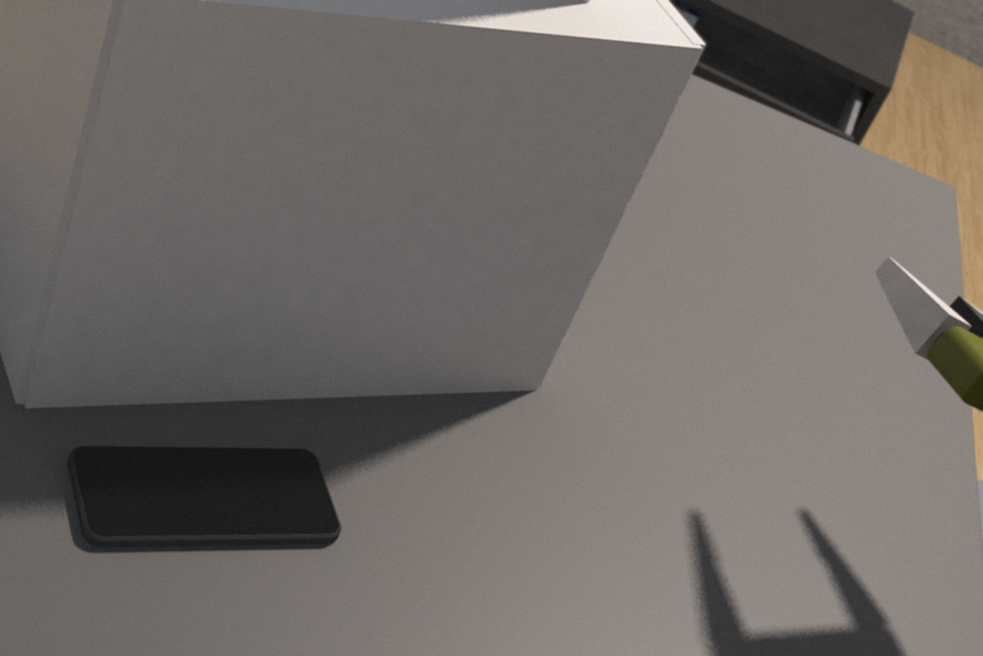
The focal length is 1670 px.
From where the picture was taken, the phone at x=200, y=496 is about 91.6 centimeters away.
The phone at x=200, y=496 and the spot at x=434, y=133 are 23.7 centimeters apart.
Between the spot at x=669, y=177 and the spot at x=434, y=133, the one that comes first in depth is the spot at x=434, y=133.
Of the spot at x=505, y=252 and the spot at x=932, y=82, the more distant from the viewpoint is the spot at x=932, y=82.
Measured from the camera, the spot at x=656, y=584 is 100.2 centimeters away.
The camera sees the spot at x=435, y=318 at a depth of 102.0 centimeters.
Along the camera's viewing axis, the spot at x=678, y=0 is 249.2 centimeters out.
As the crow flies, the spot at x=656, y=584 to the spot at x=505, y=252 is 21.9 centimeters.
